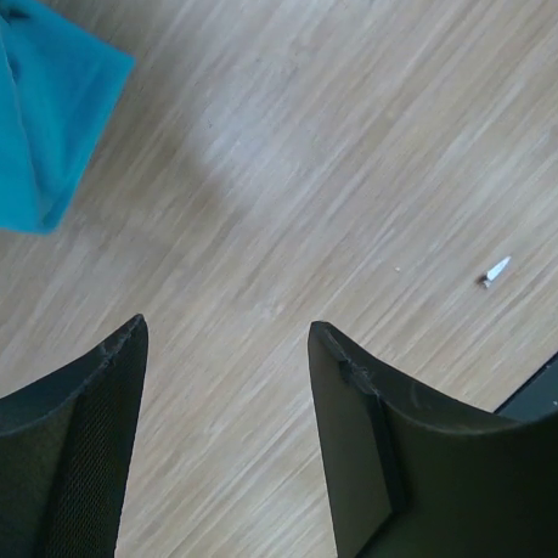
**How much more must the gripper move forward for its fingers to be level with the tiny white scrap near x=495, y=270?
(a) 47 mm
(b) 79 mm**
(b)

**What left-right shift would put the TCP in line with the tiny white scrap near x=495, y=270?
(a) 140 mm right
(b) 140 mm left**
(a)

